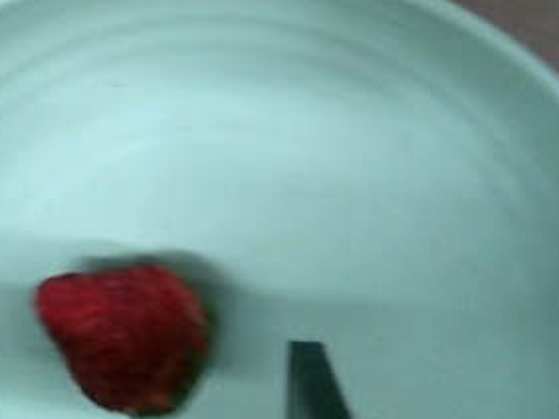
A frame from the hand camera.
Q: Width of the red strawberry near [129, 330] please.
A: 3.3 cm
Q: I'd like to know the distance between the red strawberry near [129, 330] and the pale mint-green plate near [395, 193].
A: 6.5 cm
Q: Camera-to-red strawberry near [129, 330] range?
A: 16.5 cm
